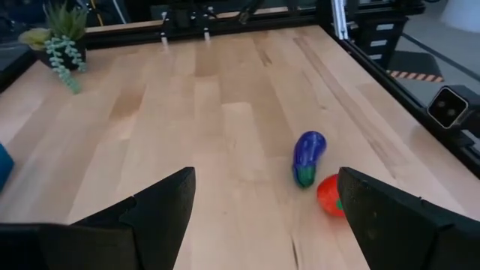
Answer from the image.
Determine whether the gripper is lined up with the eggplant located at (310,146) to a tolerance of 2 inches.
No.
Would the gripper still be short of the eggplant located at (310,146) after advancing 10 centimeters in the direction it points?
Yes.
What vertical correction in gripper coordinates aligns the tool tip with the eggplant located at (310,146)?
Down by 2.1 inches.
